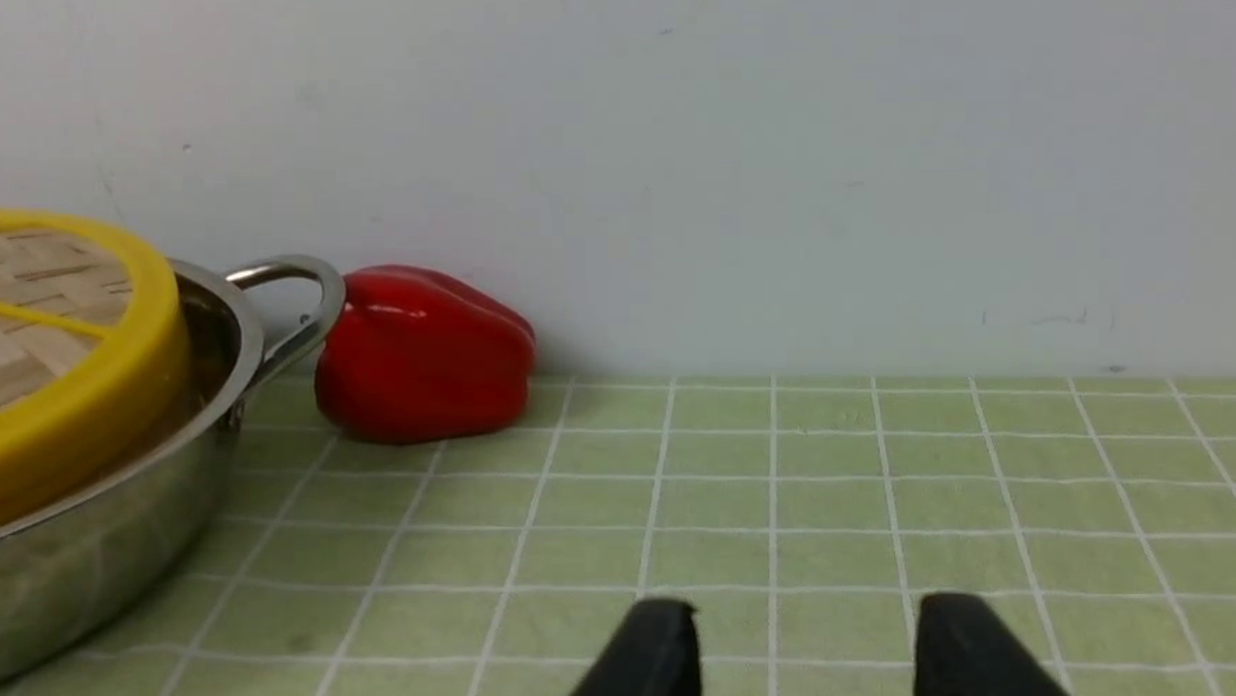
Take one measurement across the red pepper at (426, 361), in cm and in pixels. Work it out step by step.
Physical span ≈ 7.3 cm
Edges: (408, 442), (445, 276)
Span in pixels = sqrt((445 - 408)^2 + (442 - 276)^2) = 170 px
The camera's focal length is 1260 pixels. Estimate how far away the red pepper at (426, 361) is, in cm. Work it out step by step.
Distance from the camera = focal length * physical span / span in pixels = 1260 * 7.3 / 170 = 54.1 cm
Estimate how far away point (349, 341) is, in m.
0.523
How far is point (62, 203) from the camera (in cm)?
58.1
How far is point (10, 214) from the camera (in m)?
0.523
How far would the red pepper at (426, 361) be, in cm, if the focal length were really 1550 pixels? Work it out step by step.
Distance from the camera = focal length * physical span / span in pixels = 1550 * 7.3 / 170 = 66.6 cm
